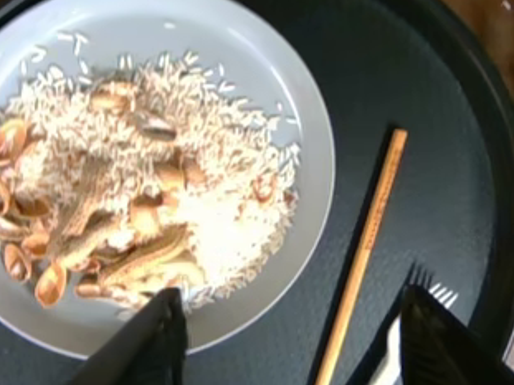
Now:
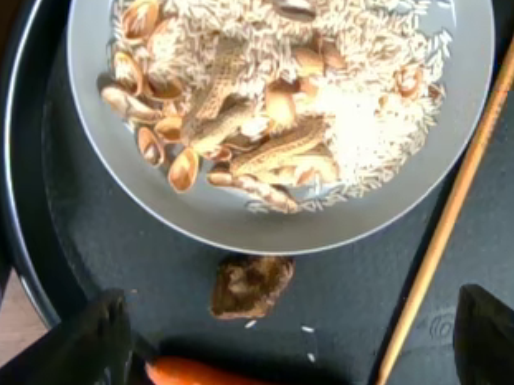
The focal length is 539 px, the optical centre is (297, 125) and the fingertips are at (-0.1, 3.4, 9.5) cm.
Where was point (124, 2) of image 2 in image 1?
out of view
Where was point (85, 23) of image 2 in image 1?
out of view
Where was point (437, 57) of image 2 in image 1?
[289, 165]
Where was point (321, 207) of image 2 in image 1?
[190, 310]
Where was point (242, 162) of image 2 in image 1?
[109, 273]
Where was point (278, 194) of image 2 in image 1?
[147, 300]
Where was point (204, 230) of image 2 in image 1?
[71, 343]
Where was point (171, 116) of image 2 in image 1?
[38, 232]
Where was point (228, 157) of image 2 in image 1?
[97, 268]
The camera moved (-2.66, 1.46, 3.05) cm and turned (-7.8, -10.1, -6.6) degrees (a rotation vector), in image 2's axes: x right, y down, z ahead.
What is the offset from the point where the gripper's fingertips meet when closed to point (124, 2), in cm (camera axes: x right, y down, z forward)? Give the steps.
Same point in image 1: out of view, so can't triangulate
Depth ~ 22.9 cm
Right of the camera = (x - centre x) * depth / focal length = (124 - 297) * 22.9 / 539 = -7.4 cm
Down from the camera = (y - centre y) * depth / focal length = (2 - 125) * 22.9 / 539 = -5.2 cm
From the fingertips = (right, down, depth) - fingertips = (-7.4, -5.2, 22.9) - (-0.1, 3.4, 9.5) = (-7.3, -8.6, 13.4) cm
Between the fingers? no
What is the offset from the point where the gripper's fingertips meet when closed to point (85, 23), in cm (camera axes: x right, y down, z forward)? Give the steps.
Same point in image 1: out of view, so can't triangulate
Depth ~ 22.6 cm
Right of the camera = (x - centre x) * depth / focal length = (85 - 297) * 22.6 / 539 = -8.9 cm
Down from the camera = (y - centre y) * depth / focal length = (23 - 125) * 22.6 / 539 = -4.3 cm
From the fingertips = (right, down, depth) - fingertips = (-8.9, -4.3, 22.6) - (-0.1, 3.4, 9.5) = (-8.8, -7.7, 13.1) cm
Between the fingers? no
